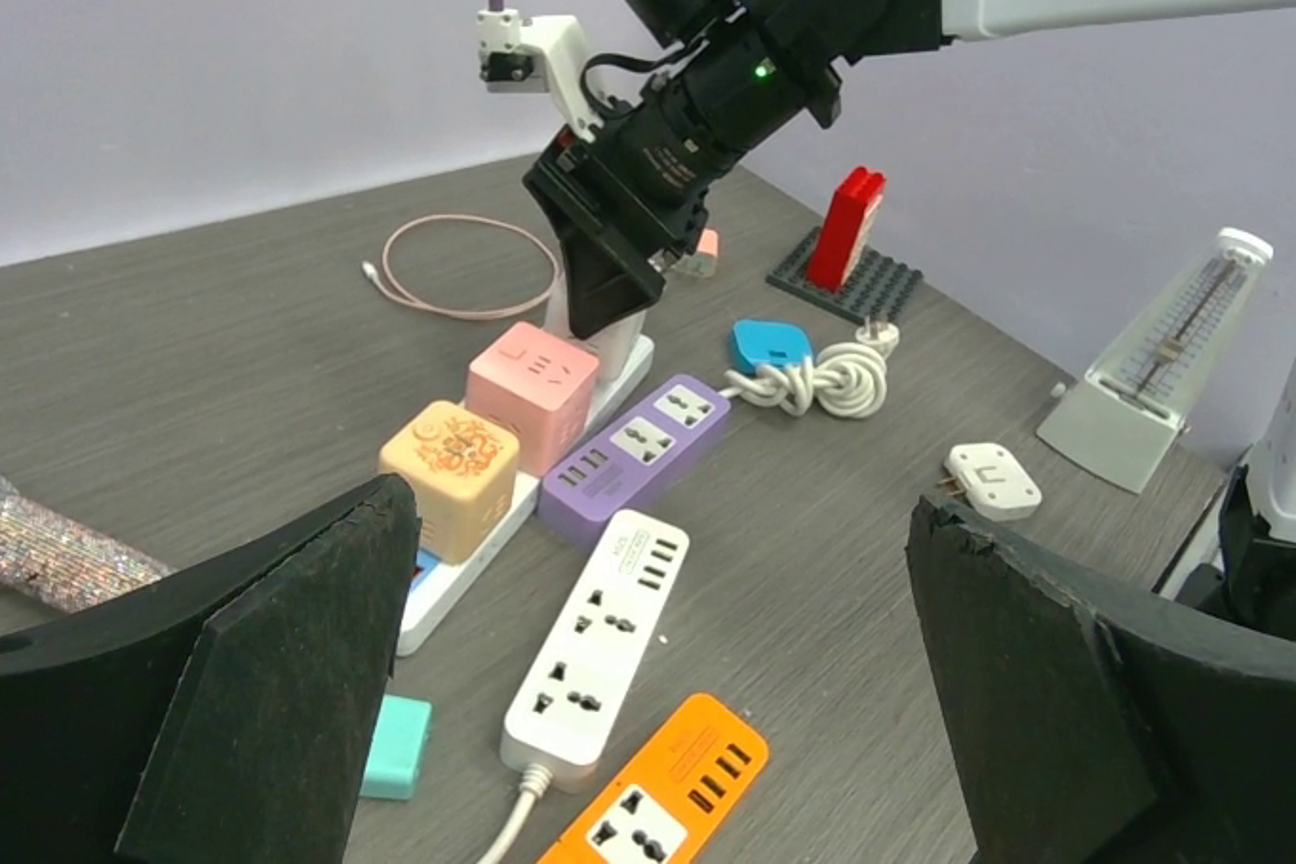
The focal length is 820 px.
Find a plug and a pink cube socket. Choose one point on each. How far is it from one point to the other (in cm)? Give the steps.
Plug: pixel (990, 478), depth ≈ 61.4 cm
Pink cube socket: pixel (530, 377), depth ≈ 47.7 cm
Offset in the image plane ≈ 32.7 cm
Depth offset = 61.4 − 47.7 = 13.7 cm
Straight-line distance = √(offset in the image plane² + depth offset²) = √(32.7² + 13.7²) = 35.5 cm
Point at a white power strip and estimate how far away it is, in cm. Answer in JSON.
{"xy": [451, 577], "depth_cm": 43.9}
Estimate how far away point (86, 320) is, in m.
0.558
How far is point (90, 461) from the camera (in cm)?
47.6
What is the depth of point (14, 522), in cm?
39.5
